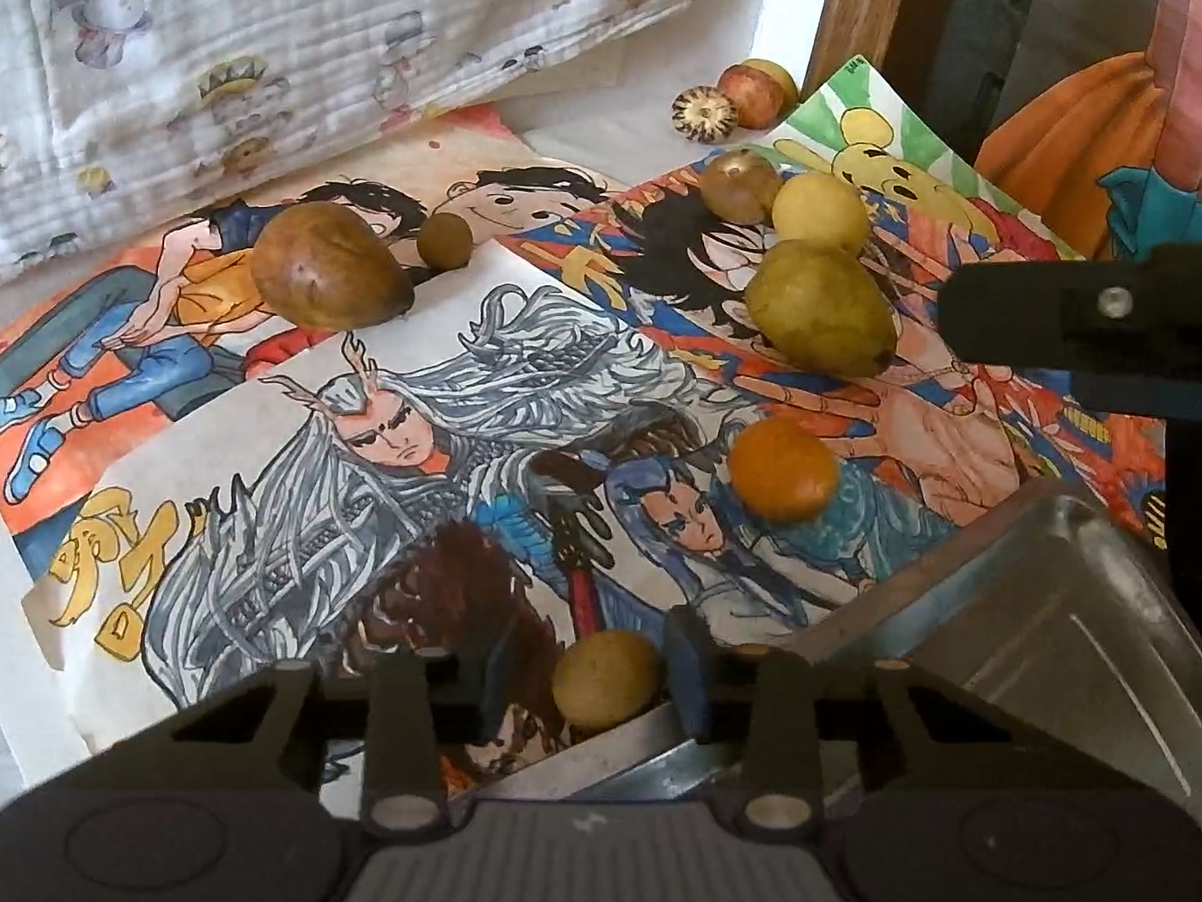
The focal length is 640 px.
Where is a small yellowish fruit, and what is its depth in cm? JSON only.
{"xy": [606, 678], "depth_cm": 14.6}
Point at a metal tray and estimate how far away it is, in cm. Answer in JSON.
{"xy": [1042, 633], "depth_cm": 18.6}
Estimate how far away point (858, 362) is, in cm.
24.4
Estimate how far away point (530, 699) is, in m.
0.15
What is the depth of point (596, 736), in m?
0.14
